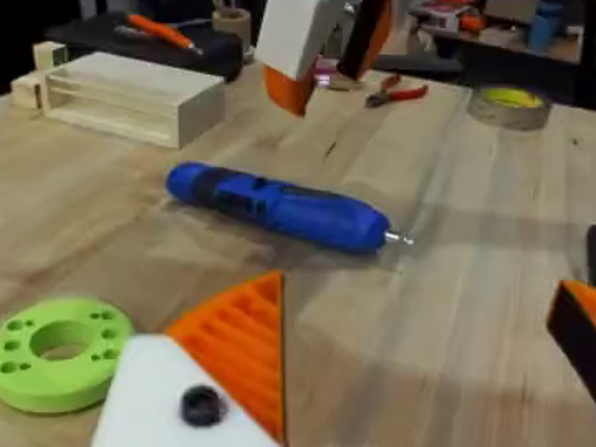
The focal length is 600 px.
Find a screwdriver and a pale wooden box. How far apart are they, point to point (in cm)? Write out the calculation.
Screwdriver: pixel (318, 216), depth ≈ 49.7 cm
Pale wooden box: pixel (134, 98), depth ≈ 67.3 cm
Offset in the image plane ≈ 24.0 cm
Depth offset = 67.3 − 49.7 = 17.6 cm
Total distance = √(offset in the image plane² + depth offset²) = √(24.0² + 17.6²) = 29.8 cm
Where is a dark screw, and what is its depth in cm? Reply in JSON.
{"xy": [201, 403], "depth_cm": 13.1}
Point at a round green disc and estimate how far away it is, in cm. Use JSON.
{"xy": [53, 348], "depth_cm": 39.0}
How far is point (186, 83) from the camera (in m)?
0.696
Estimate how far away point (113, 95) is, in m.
0.686
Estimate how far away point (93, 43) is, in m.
0.786
